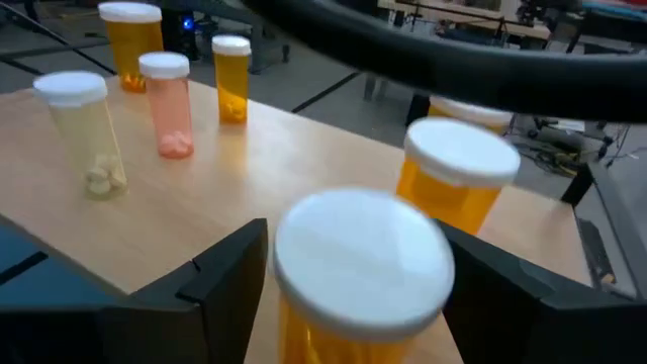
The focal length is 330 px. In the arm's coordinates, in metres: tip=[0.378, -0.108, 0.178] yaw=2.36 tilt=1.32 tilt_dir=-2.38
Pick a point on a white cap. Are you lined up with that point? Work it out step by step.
White cap: at (364, 257)
Where the gripper would land, going straight down: (336, 318)
Error right in the picture ~ -0.003 m
Error up in the picture ~ -0.028 m (measured parallel to the ground, though from here the point appears above the landing spot)
Picture right, in the arm's axes = (cos(yaw), sin(yaw)) = (cos(2.36), sin(2.36)) = (-0.710, 0.704)
Picture up, in the arm's axes = (-sin(yaw), cos(yaw)) = (-0.704, -0.710)
Move = error right * picture right + error up * picture up = -0.003 * (-0.710, 0.704) + (-0.028) * (-0.704, -0.710) = (0.022, 0.018) m
Goal = tip + move = (0.378, -0.108) + (0.022, 0.018) = (0.400, -0.090) m
Distance to move = sqrt(0.022**2 + 0.018**2) = 0.028 m
Lined up (within 0.02 m)? 0.028 >= 0.02, so no
